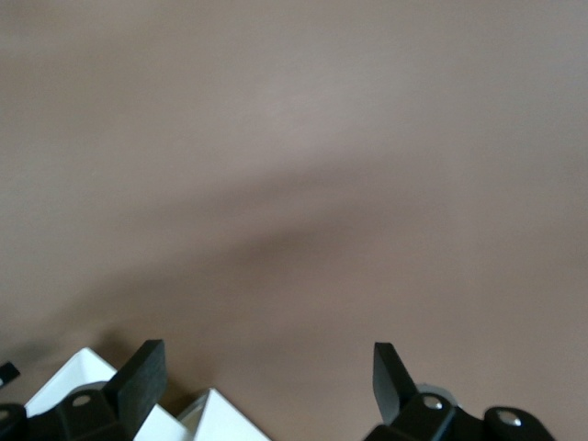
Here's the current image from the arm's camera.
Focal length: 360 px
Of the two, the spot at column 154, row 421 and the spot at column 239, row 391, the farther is the spot at column 239, row 391.
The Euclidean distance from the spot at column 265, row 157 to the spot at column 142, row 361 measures 34.0 centimeters.
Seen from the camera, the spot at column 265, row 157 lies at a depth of 44.3 centimeters.
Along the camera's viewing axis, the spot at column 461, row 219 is 46.5 centimeters out.
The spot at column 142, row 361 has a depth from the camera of 12.9 centimeters.
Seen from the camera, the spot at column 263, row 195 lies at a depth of 45.3 centimeters.
